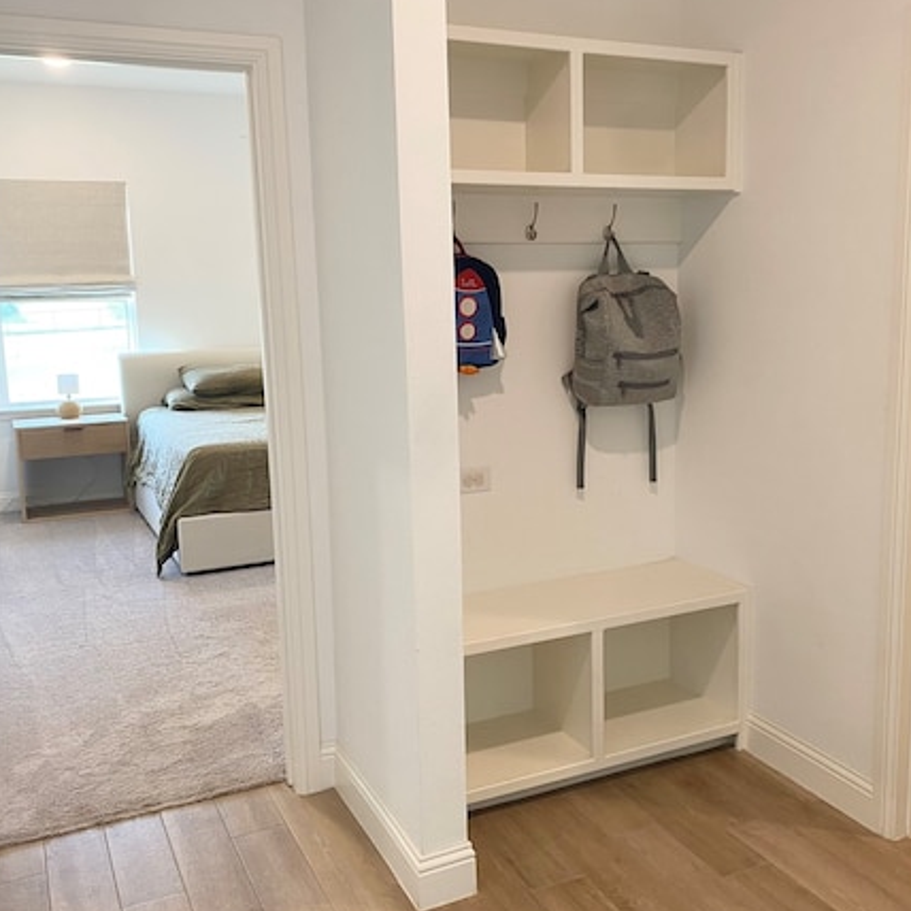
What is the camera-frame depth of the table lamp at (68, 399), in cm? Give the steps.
Edge pixels: (67, 372), (70, 420)
Real span parallel to the image plane ≈ 30.7 cm
Span in the image = √((70 - 67)² + (420 - 372)²) = 48 px
Focal length ≈ 1020 px
Distance = focal length × real span / span in the image = 1020 × 30.7 / 48 = 652.4 cm
